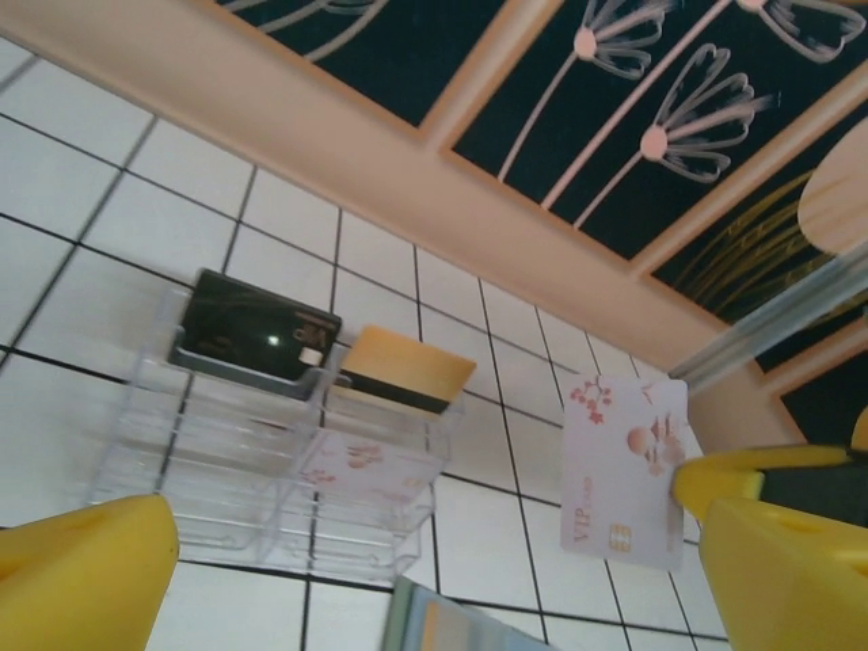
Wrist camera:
Input: Which direction, left or right, is a sideways-moving arm going if it passes over the white card at pixel (624, 468) before the pale card at pixel (356, 463)?
Output: Left.
Input: Suppose a robot labels objects in order along a horizontal pass, and the white card at pixel (624, 468) gets an earlier label than the pale card at pixel (356, 463). Did it start at the left or right?
Output: Right.
